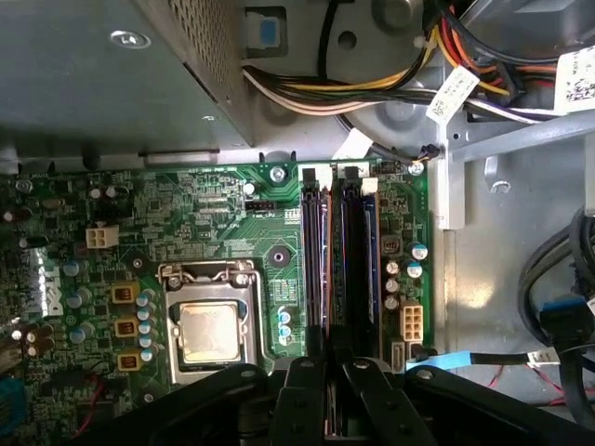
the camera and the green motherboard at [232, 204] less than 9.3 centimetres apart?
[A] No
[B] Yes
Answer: A
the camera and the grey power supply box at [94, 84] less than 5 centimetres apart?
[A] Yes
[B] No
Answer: B
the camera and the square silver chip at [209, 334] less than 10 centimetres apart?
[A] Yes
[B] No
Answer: B
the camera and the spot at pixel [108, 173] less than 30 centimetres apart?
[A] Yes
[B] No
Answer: A
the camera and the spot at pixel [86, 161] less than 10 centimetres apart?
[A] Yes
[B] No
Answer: B
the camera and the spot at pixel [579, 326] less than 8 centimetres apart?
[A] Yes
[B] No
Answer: B
